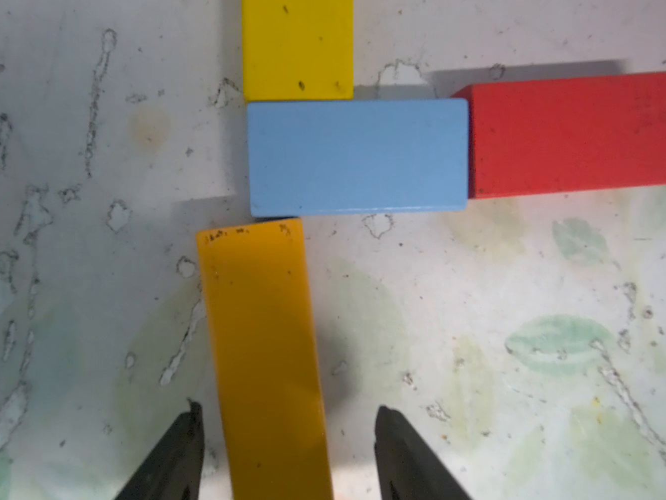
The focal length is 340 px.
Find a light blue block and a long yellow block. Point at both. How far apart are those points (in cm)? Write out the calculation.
Light blue block: pixel (337, 156), depth ≈ 8.9 cm
Long yellow block: pixel (251, 257), depth ≈ 8.8 cm
Offset across the image ≈ 3.4 cm
Depth offset = 8.9 - 8.8 = 0.1 cm
Total distance = √(offset across the image² + depth offset²) = √(3.4² + 0.1²) = 3.4 cm
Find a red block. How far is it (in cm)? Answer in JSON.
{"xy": [575, 133], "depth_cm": 9.2}
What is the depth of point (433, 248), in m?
0.106
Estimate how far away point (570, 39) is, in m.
0.104
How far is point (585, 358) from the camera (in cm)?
11.1
